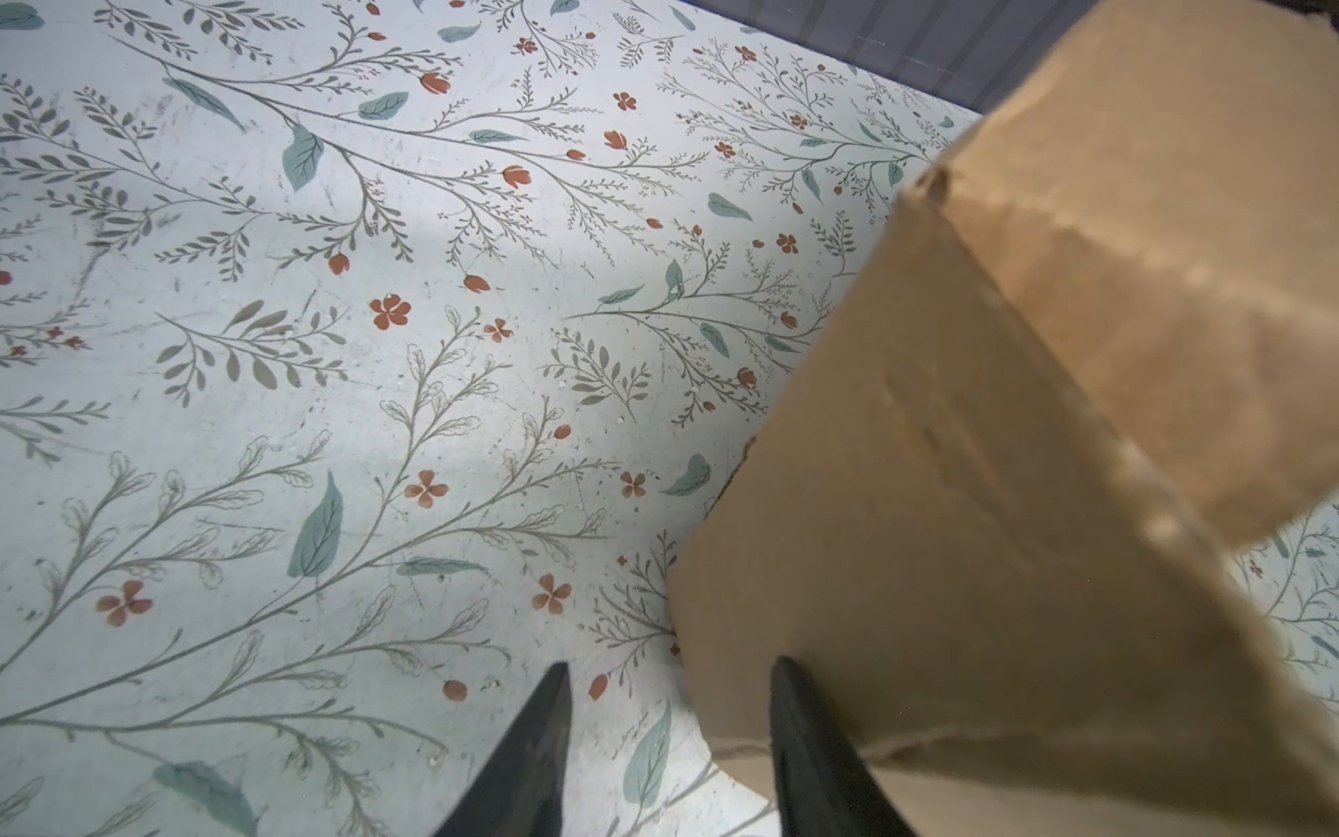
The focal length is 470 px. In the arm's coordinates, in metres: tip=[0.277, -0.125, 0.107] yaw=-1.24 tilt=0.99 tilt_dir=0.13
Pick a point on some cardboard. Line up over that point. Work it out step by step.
Cardboard: pixel (1011, 396)
Spot straight below the gripper: (589, 691)
Offset right in the image ≈ 0.016 m
Offset up in the image ≈ 0.026 m
Image right, in the arm's axes = (cos(yaw), sin(yaw)) = (cos(-1.24), sin(-1.24)) = (0.325, -0.946)
Image up, in the arm's axes = (-sin(yaw), cos(yaw)) = (0.946, 0.325)
Move = offset right * image right + offset up * image up = 0.016 * (0.325, -0.946) + 0.026 * (0.946, 0.325) = (0.030, -0.007) m
New position = tip + move = (0.277, -0.125) + (0.030, -0.007) = (0.307, -0.132) m
Length of the move = sqrt(0.030^2 + (-0.007)^2) = 0.031 m
Lined up before moving (within 0.02 m)? 0.031 >= 0.02, so no
